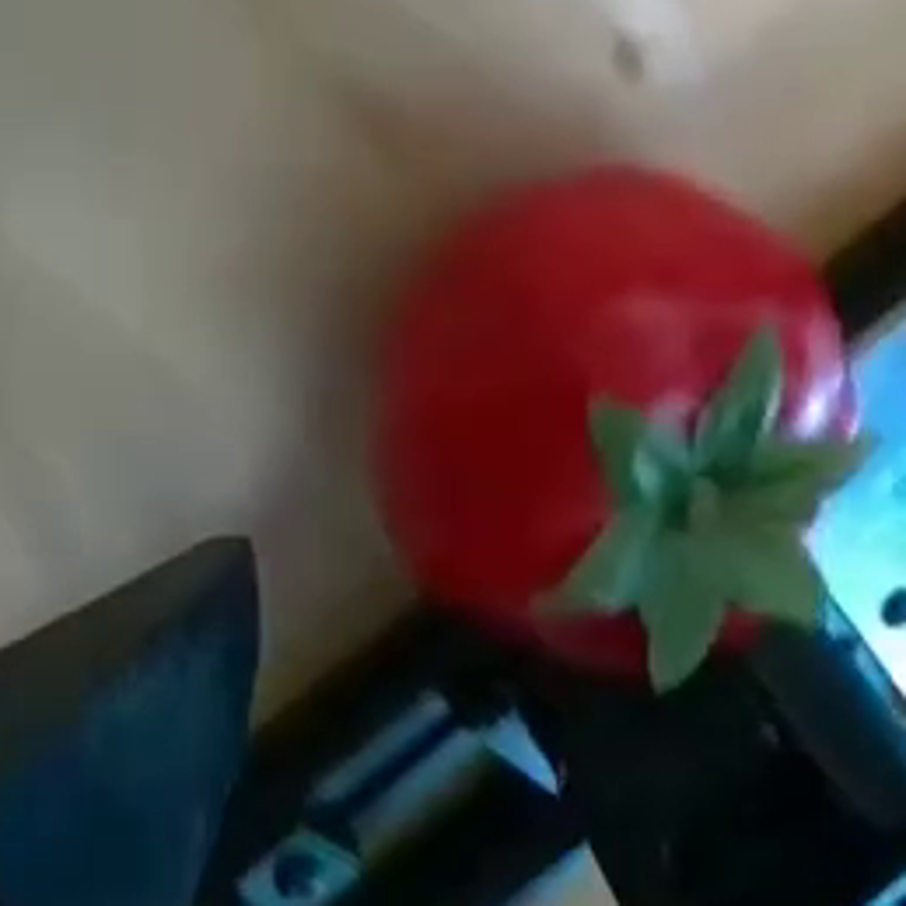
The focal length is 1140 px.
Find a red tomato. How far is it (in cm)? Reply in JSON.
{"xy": [592, 295], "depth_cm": 14.3}
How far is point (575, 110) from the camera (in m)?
0.18
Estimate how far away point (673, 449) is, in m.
0.14
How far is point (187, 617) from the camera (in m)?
0.09
